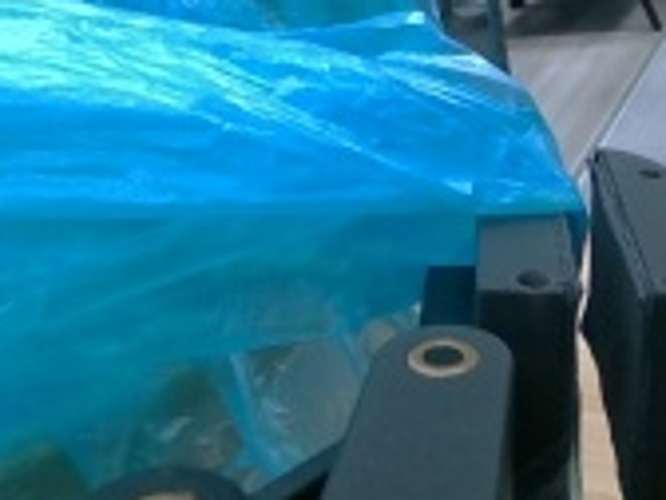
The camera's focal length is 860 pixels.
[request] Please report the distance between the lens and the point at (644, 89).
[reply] 101.3 inches
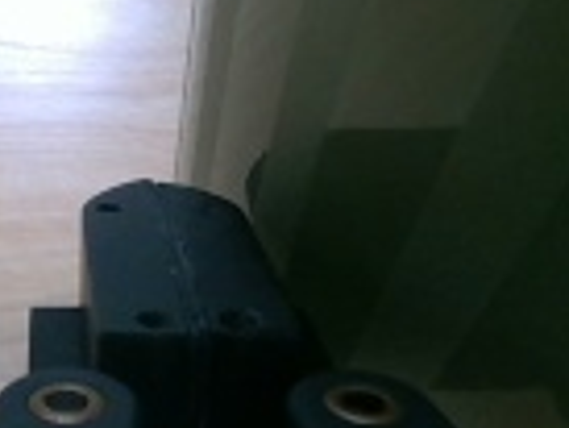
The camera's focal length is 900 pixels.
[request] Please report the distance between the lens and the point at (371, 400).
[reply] 3.1 inches
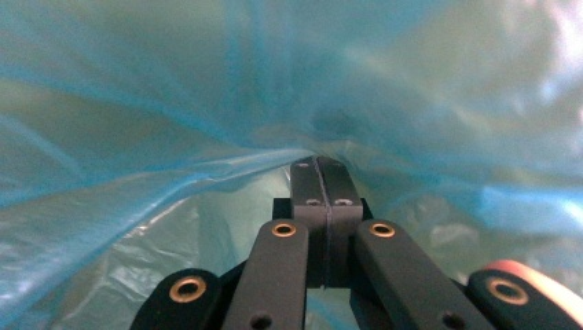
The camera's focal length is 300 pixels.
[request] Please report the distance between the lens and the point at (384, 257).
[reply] 2.4 inches
